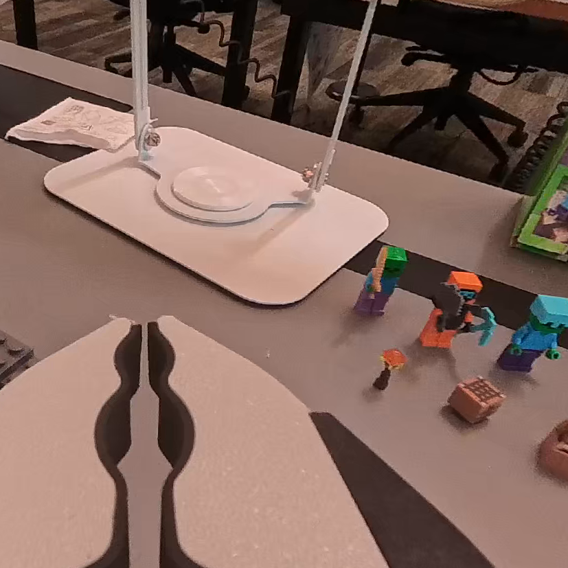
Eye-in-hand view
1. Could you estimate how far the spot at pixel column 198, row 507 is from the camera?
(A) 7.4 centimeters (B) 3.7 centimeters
A
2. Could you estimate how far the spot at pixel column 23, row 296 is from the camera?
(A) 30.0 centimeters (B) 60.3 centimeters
A
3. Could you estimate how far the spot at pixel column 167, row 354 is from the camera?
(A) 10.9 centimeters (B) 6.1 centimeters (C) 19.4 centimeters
A
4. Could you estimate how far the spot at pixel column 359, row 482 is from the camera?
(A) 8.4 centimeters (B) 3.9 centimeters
A
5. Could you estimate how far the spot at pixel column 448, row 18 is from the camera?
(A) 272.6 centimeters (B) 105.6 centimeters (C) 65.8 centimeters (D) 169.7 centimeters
D
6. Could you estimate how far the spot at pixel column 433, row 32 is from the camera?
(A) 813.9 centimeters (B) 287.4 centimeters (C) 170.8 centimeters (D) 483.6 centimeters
C
